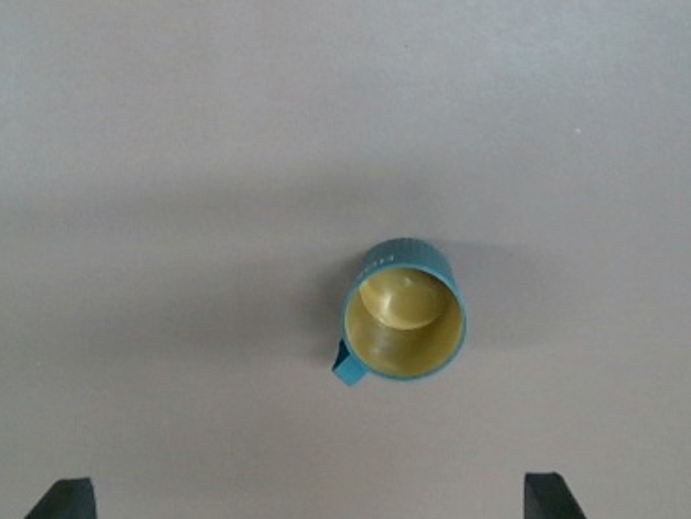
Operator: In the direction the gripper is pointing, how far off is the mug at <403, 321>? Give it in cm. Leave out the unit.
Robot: 39.9
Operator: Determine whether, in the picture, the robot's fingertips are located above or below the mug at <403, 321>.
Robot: below
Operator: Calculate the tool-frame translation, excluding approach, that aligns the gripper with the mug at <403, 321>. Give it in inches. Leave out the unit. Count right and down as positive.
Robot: (2.0, 2.5)
